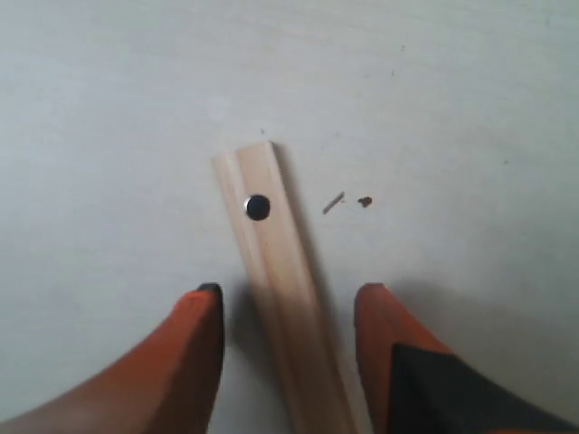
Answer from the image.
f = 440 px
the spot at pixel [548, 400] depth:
0.145 m
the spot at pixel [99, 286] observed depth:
0.129 m
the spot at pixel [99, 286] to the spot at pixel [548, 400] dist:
0.145 m
